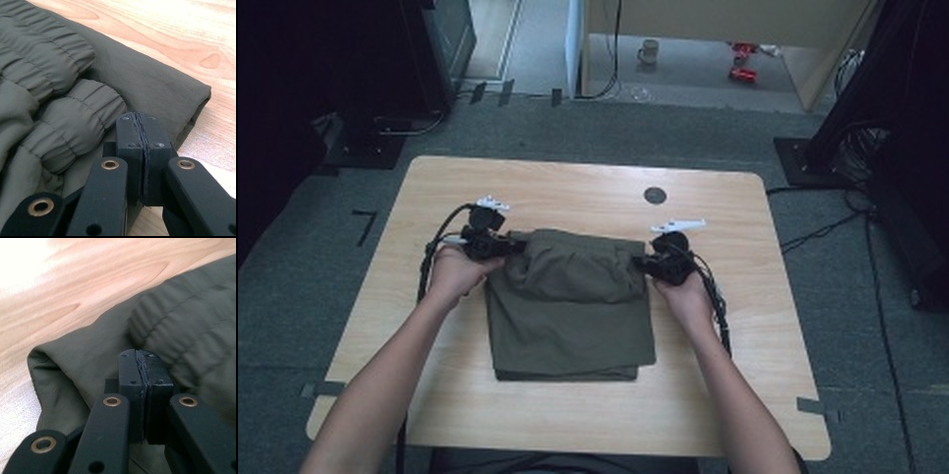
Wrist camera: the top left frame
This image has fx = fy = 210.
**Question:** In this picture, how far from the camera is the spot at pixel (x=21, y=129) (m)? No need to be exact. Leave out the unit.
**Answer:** 0.11

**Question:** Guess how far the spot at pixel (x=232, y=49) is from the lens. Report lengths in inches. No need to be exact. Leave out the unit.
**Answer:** 6

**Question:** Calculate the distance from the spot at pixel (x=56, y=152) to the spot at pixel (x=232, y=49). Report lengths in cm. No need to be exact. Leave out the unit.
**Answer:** 13

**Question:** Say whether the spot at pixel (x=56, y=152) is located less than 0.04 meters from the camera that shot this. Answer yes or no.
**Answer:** no

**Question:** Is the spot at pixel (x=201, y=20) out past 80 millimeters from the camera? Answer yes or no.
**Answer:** yes

